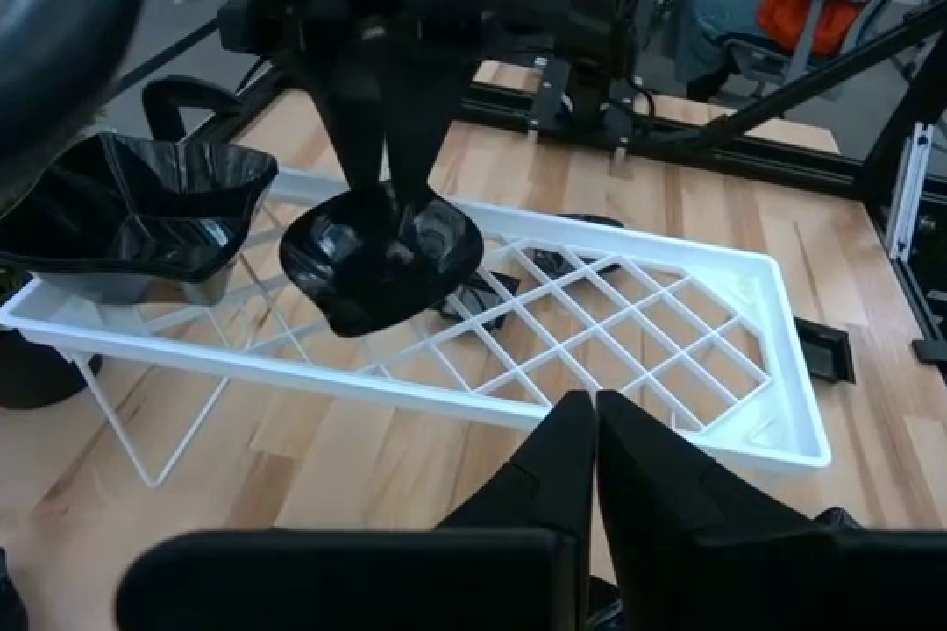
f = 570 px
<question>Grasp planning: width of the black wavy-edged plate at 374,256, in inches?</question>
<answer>My estimate is 3 in.</answer>
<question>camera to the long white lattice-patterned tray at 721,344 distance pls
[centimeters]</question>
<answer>It's 29 cm away.</answer>
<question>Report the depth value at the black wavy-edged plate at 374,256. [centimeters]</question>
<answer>It's about 25 cm away.</answer>
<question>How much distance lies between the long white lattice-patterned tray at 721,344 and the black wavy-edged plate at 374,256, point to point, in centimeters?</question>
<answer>18 cm</answer>
